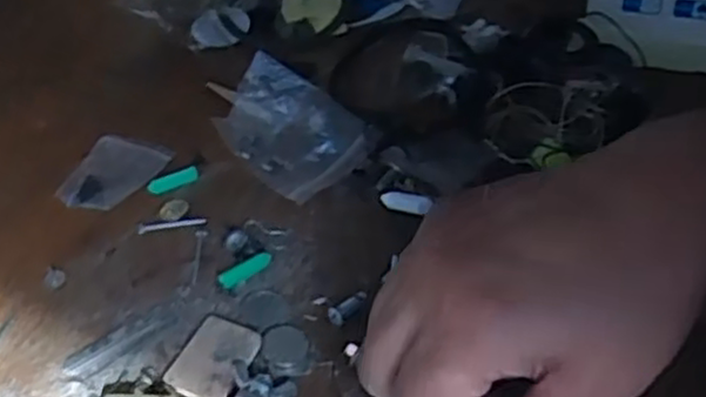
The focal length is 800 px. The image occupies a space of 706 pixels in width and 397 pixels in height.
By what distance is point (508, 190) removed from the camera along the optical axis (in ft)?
0.825

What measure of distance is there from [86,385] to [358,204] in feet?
0.499

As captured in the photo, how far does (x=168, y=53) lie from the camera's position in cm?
48.2

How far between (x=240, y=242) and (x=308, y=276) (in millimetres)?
35

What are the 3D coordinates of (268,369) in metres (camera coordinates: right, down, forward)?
(-0.033, 0.065, 0.314)

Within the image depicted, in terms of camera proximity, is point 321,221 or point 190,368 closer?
point 190,368

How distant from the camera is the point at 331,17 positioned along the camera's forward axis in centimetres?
50.0

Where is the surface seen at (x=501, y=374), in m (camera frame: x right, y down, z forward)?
(0.039, 0.046, 0.224)

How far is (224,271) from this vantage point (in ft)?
1.145

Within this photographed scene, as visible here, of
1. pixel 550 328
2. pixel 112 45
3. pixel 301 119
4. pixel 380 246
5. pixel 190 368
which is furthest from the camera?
pixel 112 45

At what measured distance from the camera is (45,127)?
0.433 m

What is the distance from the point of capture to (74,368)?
31.1cm

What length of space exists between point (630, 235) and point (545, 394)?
0.164ft

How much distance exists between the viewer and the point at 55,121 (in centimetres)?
43.8

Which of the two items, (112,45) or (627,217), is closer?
(627,217)

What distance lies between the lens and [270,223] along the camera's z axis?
14.69 inches

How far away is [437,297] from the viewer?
227mm

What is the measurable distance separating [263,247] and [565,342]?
0.564 feet

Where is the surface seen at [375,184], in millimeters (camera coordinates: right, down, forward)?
(10, -7, 399)

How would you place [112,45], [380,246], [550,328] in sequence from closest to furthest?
[550,328] < [380,246] < [112,45]

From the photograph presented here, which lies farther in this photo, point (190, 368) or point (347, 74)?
point (347, 74)

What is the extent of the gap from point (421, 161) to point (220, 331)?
0.418 ft
